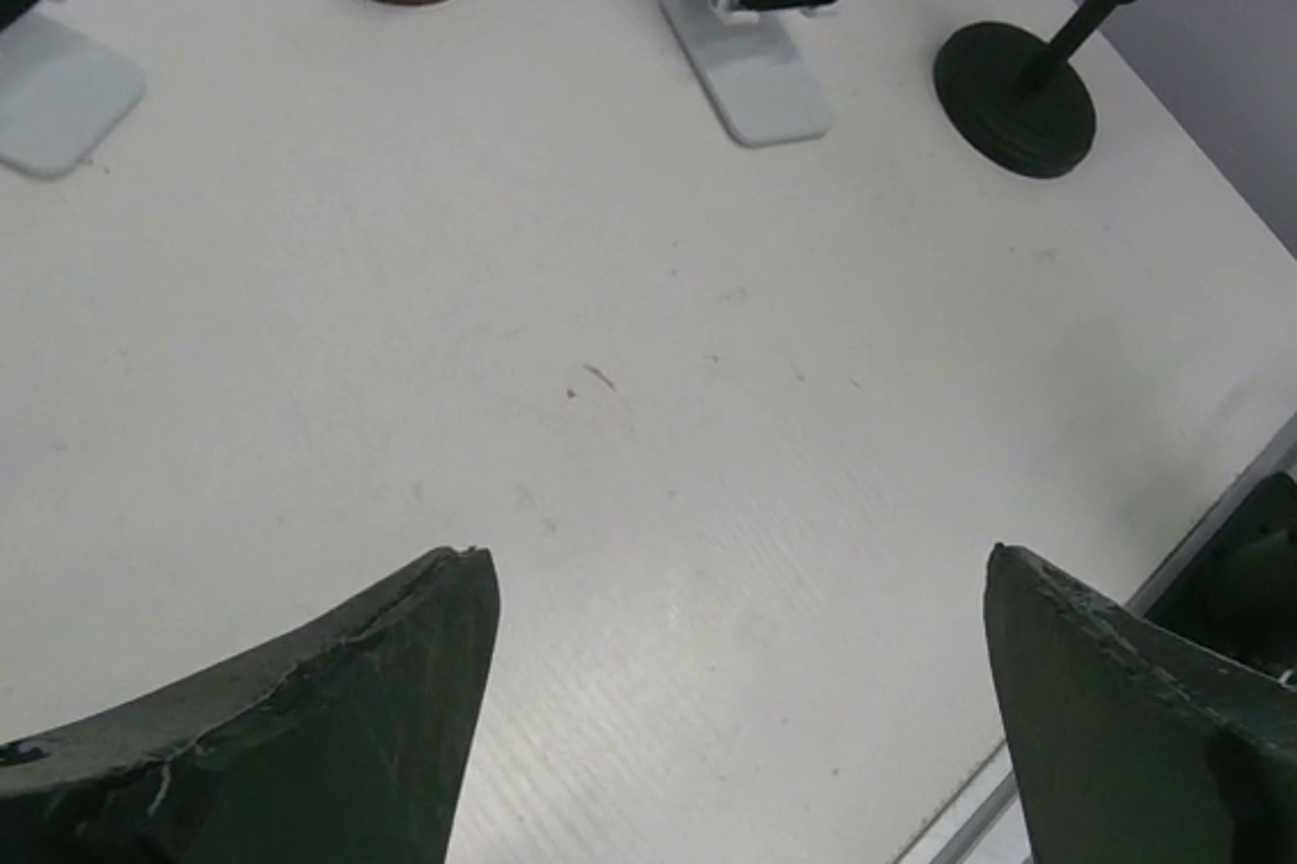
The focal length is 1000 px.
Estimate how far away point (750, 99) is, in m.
0.526
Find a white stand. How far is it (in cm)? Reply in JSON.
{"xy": [35, 101], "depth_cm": 38.0}
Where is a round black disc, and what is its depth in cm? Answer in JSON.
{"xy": [1027, 124], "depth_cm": 59.6}
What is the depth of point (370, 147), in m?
0.435
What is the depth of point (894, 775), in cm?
40.8
